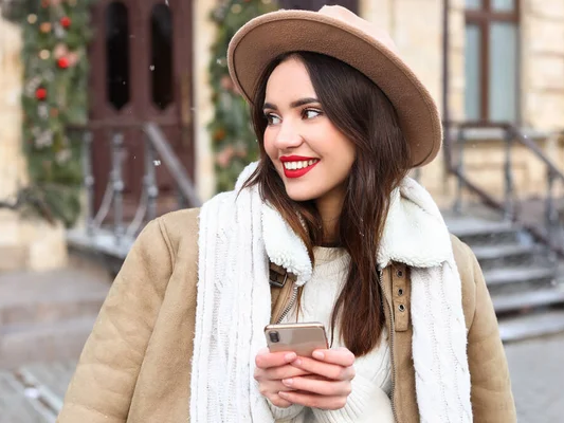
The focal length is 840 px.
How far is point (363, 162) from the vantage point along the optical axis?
1.86m

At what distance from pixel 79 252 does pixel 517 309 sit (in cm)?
369

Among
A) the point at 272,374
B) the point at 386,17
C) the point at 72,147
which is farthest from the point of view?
the point at 386,17

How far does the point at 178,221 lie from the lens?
1.87m

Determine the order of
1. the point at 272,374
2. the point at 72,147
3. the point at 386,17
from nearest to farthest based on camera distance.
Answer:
the point at 272,374 → the point at 72,147 → the point at 386,17

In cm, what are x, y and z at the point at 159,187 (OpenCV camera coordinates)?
(-115, -22, 787)

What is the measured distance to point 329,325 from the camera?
187cm

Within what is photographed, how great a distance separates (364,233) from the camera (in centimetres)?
187

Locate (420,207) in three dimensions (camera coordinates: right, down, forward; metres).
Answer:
(0.33, -0.01, 1.97)

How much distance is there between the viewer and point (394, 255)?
184 cm

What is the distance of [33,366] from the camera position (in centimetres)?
557

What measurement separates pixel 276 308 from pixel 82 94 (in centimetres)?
556

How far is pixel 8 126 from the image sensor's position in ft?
22.4

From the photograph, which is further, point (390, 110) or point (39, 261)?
point (39, 261)

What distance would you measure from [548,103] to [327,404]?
9177mm

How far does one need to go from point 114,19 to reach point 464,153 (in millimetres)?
4031

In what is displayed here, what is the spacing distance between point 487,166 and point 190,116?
3520mm

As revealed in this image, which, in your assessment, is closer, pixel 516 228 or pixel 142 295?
pixel 142 295

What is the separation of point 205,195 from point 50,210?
1547 millimetres

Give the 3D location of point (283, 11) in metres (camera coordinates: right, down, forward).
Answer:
(0.00, -0.43, 1.79)

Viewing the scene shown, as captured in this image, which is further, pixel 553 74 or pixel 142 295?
pixel 553 74

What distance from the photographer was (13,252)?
6947 mm

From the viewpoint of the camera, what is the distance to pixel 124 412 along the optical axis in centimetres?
176
